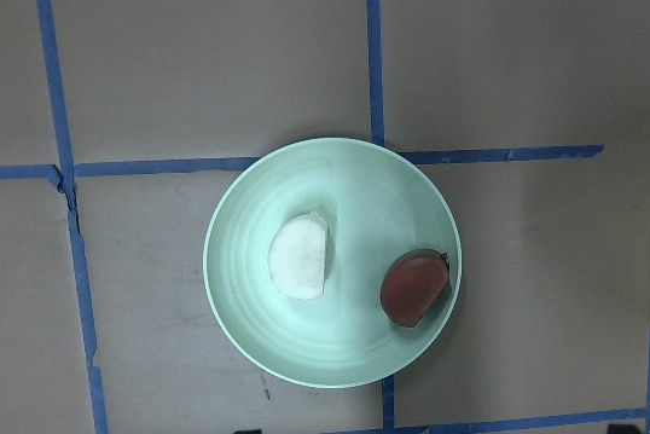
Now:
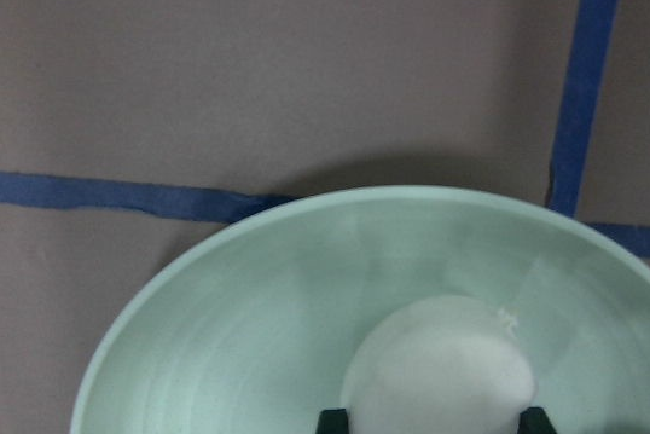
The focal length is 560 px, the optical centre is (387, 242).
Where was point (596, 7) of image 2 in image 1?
[374, 76]
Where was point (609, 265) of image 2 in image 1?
[390, 159]
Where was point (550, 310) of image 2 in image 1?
[380, 186]
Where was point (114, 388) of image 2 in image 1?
[218, 233]
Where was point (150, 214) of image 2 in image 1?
[224, 169]
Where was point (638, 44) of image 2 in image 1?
[391, 87]
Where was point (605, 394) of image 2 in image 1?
[410, 220]
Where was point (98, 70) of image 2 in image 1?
[204, 117]
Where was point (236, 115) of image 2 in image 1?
[254, 128]
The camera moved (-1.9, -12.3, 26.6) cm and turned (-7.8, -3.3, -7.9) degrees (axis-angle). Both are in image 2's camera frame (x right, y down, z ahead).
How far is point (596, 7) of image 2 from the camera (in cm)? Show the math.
In image 1: (374, 76)
Lens distortion: small
Corrected for the turn = (374, 76) rotated by (7.8, 3.3, 7.9) degrees = (436, -9)
Disparity in x = 436 − 596 = -160 px
Pixels from centre = 436 − 387 = 49 px
Depth = (focal length × move right − pixels from centre × move ahead) / disparity = (560 × (-1.9) − 49 × 26.6) / (-160) = (-1064 − 1303.4) / (-160) = -2367.4 / (-160) = 14.8 cm
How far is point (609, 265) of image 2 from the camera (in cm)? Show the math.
In image 1: (390, 159)
Lens distortion: small
Corrected for the turn = (390, 159) rotated by (7.8, 3.3, 7.9) degrees = (440, 82)
Disparity in y = 82 − 265 = -183 px
Pixels from centre = 82 − 242 = -160 px
Depth = (focal length × move down − pixels from centre × move ahead) / disparity = (560 × (-12.3) − (-160) × 26.6) / (-183) = (-6888 − (-4256)) / (-183) = -2632 / (-183) = 14.4 cm
